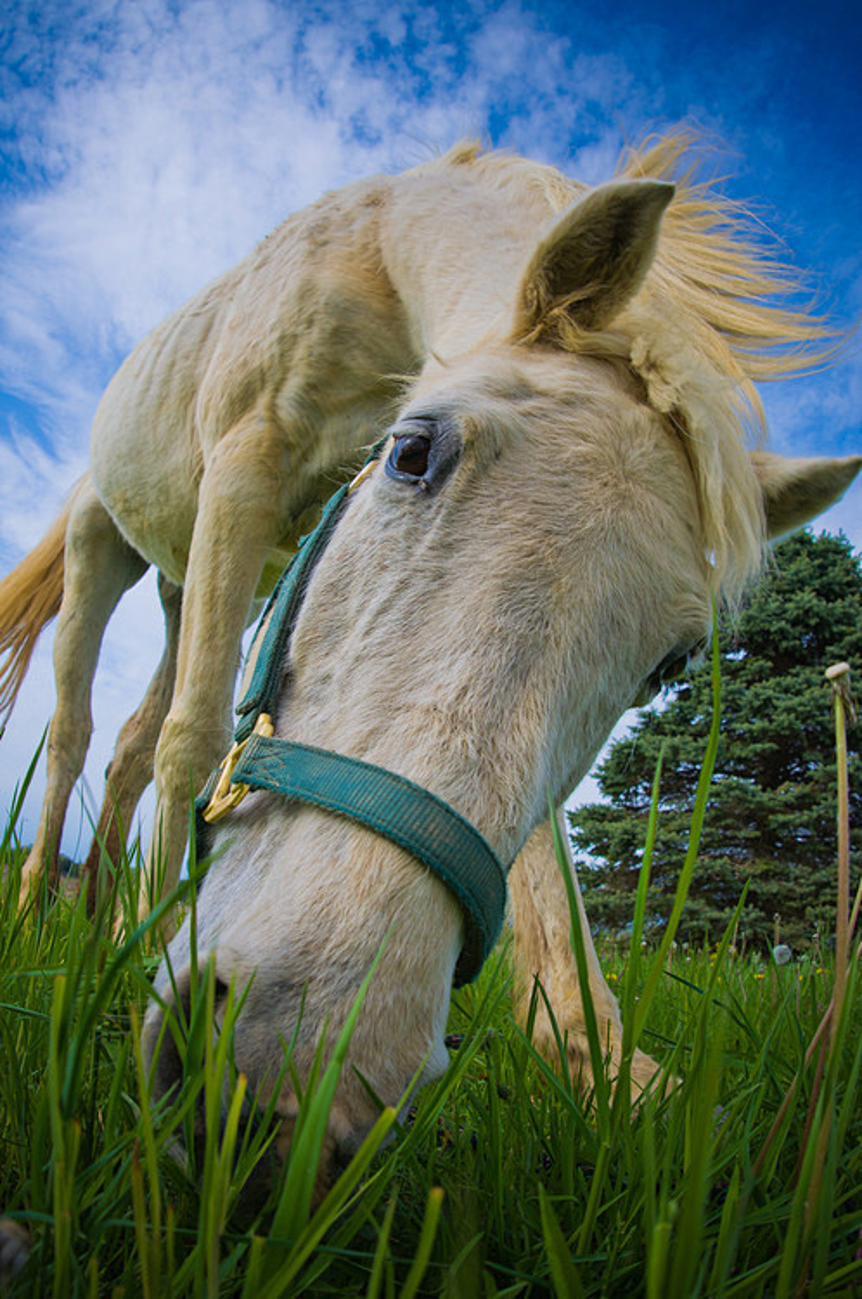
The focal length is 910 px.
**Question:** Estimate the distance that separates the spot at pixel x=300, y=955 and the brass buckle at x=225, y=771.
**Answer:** 0.131 m

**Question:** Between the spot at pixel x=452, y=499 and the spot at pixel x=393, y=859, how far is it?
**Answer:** 0.224 m

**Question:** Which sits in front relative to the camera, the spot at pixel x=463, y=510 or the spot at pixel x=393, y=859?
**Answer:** the spot at pixel x=393, y=859

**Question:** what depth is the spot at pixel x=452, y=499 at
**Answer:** 0.514 m

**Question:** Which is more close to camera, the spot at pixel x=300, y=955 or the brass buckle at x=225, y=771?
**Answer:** the spot at pixel x=300, y=955

